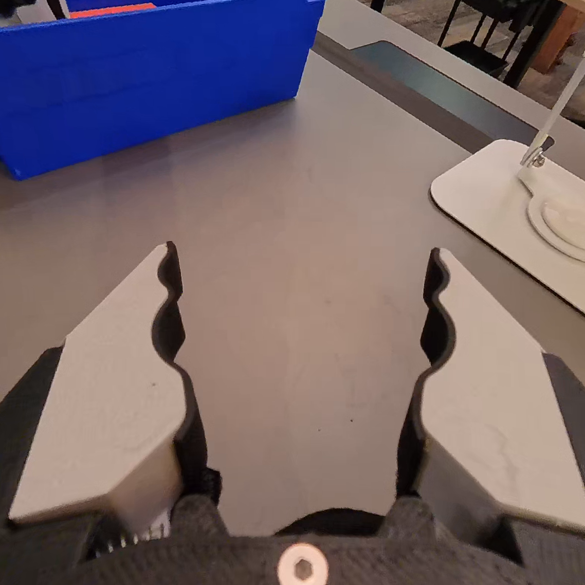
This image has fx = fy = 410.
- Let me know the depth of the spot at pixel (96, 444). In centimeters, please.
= 6.9
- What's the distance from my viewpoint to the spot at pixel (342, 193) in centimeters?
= 34.4
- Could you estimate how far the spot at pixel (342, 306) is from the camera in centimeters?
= 27.6
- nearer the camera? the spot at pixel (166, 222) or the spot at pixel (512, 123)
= spot at pixel (166, 222)
